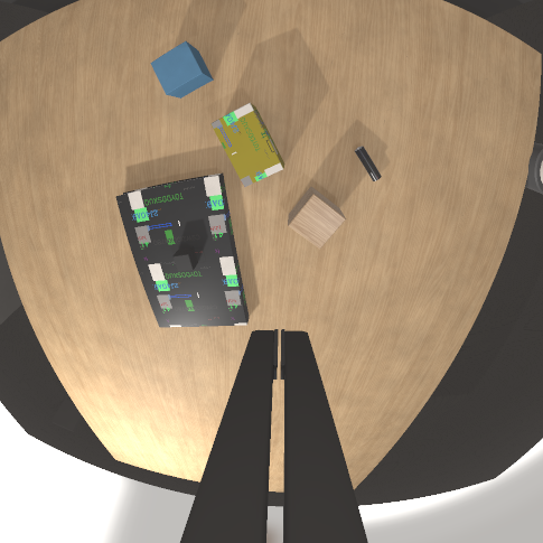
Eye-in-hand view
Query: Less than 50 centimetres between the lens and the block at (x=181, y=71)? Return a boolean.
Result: true
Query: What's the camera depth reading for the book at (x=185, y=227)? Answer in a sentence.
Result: As far as I can tell, the book at (x=185, y=227) is 39.5 centimetres from the camera.
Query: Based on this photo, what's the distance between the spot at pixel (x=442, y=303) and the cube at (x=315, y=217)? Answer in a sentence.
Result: The spot at pixel (x=442, y=303) and the cube at (x=315, y=217) are 30.9 centimetres apart.
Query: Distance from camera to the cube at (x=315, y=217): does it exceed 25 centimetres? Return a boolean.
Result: true
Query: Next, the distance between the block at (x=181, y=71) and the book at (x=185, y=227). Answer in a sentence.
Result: Between the block at (x=181, y=71) and the book at (x=185, y=227), the distance is 21.8 centimetres.
